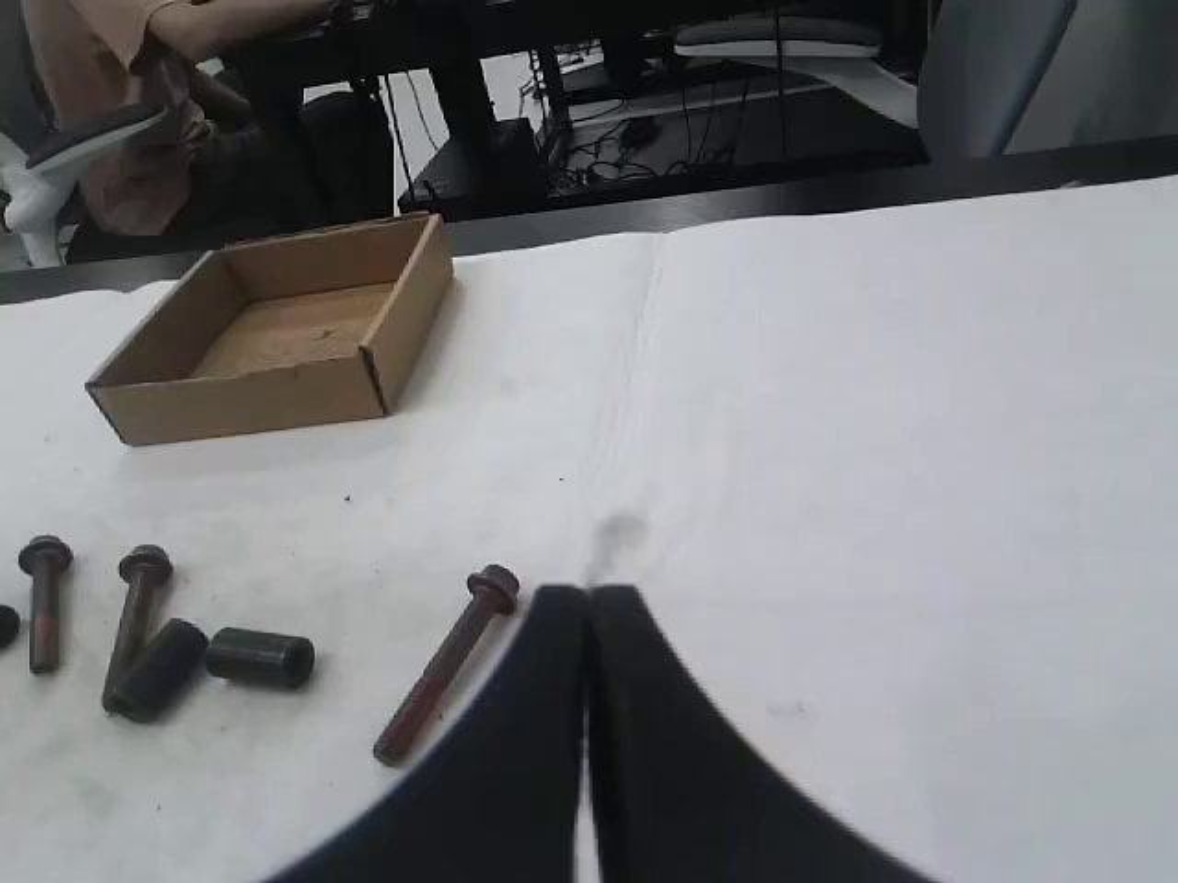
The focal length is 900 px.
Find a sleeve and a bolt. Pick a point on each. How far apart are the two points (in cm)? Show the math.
Sleeve: at (116, 28), depth ≈ 144.7 cm
Bolt: at (492, 587), depth ≈ 32.4 cm
Difference in the image plane ≈ 97.7 cm
Depth difference = 144.7 - 32.4 = 112.3 cm
Distance = √(difference in the image plane² + depth difference²) = √(97.7² + 112.3²) = 148.9 cm
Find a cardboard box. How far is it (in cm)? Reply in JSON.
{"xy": [300, 330], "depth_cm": 54.8}
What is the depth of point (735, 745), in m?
0.08
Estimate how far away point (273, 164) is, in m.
1.69
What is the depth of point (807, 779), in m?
0.25
